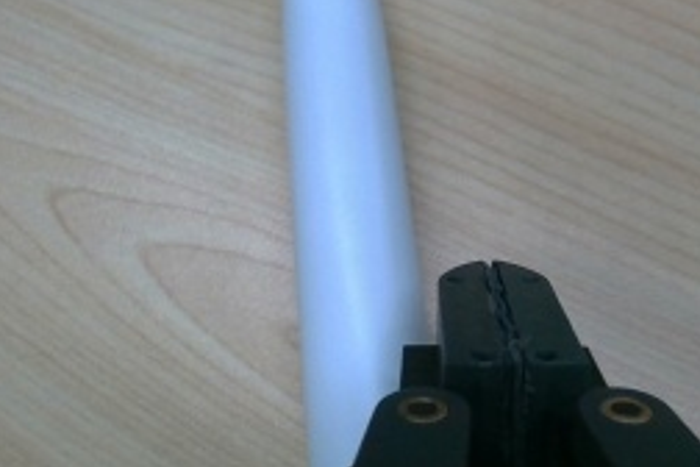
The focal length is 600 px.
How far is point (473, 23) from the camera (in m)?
0.160
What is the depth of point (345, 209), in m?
0.125
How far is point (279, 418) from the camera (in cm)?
12.6
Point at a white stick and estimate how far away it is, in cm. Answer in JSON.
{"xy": [354, 237], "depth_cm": 12.3}
